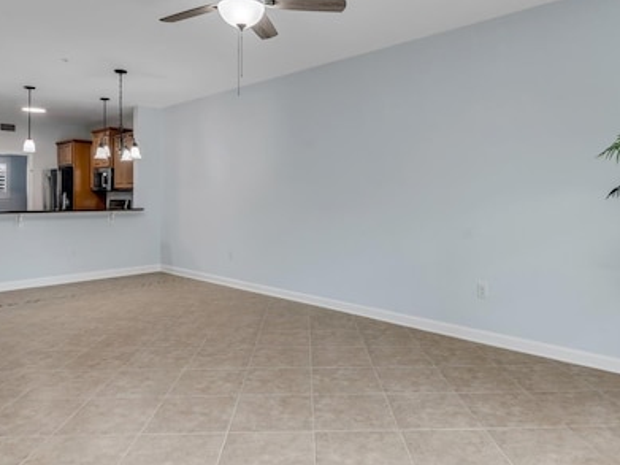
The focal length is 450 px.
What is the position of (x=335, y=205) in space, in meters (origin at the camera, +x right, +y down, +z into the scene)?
(0.28, -0.31, 4.92)

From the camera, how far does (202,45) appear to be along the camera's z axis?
13.9 feet

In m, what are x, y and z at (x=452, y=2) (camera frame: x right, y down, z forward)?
(1.10, -1.78, 3.29)

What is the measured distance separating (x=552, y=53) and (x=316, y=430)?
318 centimetres

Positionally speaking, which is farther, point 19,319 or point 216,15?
point 19,319

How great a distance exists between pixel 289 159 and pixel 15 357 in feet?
10.7

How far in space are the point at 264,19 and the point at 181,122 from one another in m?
4.40

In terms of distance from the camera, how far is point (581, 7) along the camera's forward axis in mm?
3163

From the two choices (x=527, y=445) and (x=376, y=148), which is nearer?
(x=527, y=445)

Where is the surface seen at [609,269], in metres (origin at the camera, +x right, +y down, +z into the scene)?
(2.15, 0.25, 3.18)

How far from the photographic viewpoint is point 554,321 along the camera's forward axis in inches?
137

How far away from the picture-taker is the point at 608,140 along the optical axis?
3114 millimetres

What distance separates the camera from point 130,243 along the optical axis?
719 centimetres

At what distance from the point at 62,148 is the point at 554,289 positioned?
28.7 ft

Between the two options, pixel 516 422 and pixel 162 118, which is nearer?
pixel 516 422

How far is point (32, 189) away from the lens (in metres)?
9.10

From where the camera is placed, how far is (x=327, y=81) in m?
4.88

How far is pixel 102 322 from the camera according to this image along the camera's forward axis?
458 cm

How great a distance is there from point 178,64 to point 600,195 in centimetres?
426

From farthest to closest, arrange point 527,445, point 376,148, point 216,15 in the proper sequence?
point 376,148, point 216,15, point 527,445

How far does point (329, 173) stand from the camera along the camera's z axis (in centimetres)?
495

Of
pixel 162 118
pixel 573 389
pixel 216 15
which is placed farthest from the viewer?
pixel 162 118

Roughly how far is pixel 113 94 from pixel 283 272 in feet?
11.8
